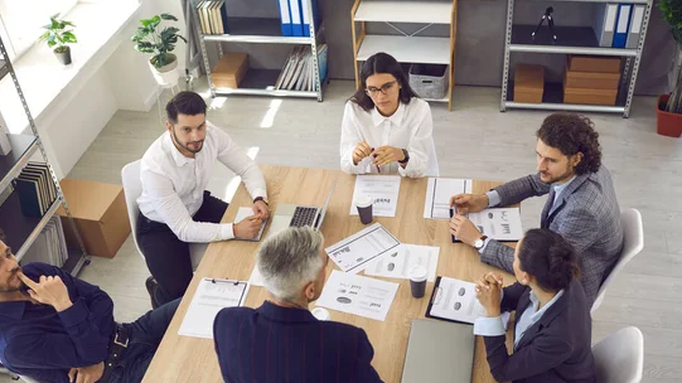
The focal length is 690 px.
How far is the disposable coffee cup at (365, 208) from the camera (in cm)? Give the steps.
Edge pixels: (364, 195), (364, 225)
True span ≈ 11.9 cm
Span in the image = 225 − 195 = 30 px
Distance from the camera = focal length × true span / span in the image = 690 × 11.9 / 30 = 273.7 cm
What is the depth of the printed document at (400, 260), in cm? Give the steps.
Edge pixels: (364, 265), (436, 270)
True span ≈ 27.4 cm
Span in the image = √((436 − 364)² + (270 − 265)²) = 72 px
Distance from the camera = focal length × true span / span in the image = 690 × 27.4 / 72 = 262.6 cm
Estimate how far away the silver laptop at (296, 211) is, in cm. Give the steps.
Edge pixels: (266, 236), (335, 183)
True span ≈ 36.0 cm
Span in the image = √((335 − 266)² + (236 − 183)²) = 87 px
Distance from the camera = focal length × true span / span in the image = 690 × 36.0 / 87 = 285.5 cm
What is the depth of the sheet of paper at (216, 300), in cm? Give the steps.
Edge pixels: (179, 334), (248, 283)
True span ≈ 31.7 cm
Span in the image = √((248 − 179)² + (334 − 283)²) = 86 px
Distance from the camera = focal length × true span / span in the image = 690 × 31.7 / 86 = 254.3 cm
